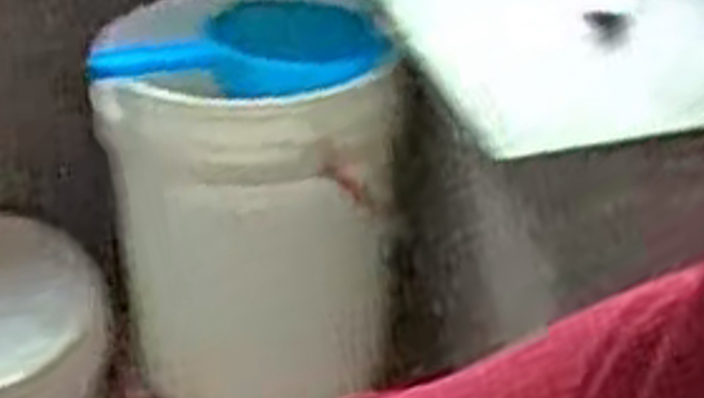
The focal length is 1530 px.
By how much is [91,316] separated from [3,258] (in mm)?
185

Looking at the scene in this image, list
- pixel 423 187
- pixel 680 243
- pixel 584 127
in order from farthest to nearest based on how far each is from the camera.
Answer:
pixel 423 187 > pixel 584 127 > pixel 680 243

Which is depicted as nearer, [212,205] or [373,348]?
[212,205]

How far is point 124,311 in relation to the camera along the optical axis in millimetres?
1524

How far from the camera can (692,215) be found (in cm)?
115.2

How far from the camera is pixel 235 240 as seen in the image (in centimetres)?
142.7

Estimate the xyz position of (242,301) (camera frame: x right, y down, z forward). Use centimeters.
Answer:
(-10.7, 9.9, 148.8)

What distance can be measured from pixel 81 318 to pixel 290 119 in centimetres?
33.5

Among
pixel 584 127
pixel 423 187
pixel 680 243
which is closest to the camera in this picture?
pixel 680 243

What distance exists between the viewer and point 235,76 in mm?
1471

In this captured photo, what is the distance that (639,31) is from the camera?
4.306ft

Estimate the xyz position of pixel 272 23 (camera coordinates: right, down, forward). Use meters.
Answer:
(-0.083, -0.182, 1.597)

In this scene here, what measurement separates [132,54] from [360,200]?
25.5 cm

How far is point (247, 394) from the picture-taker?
1.57 m

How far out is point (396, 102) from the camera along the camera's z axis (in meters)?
1.38

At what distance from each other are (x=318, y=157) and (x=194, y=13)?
0.27m

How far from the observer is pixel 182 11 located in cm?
153.8

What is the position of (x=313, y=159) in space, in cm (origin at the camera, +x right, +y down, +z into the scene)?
(-3.6, -3.5, 139.1)

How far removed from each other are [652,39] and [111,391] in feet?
2.13

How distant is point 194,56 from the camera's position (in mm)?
1479

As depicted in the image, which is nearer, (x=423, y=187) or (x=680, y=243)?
(x=680, y=243)

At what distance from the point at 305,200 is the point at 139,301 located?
19.3 cm
